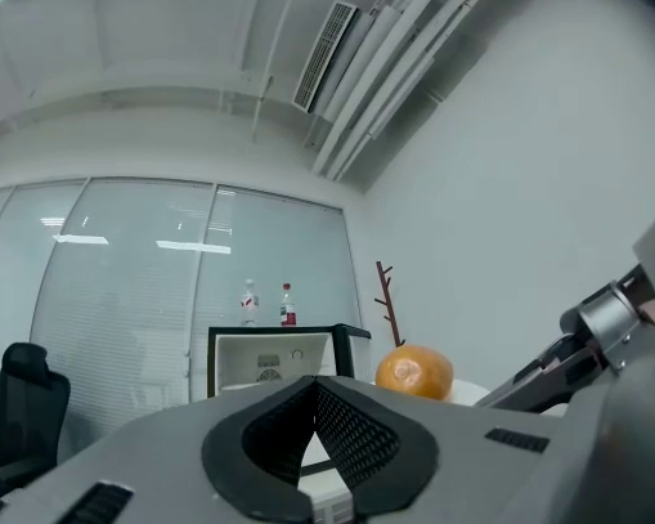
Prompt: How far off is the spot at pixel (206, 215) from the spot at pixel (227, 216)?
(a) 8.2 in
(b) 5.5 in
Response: b

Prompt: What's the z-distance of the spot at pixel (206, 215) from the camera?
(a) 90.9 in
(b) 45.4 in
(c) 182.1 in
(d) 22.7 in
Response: b

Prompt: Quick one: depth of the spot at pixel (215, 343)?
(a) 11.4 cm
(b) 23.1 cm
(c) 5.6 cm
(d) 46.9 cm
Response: d

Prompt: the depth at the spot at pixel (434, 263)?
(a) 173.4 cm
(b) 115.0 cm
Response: b

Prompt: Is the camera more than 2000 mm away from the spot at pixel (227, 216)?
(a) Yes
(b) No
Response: b

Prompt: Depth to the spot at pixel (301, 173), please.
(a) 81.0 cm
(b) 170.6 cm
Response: b

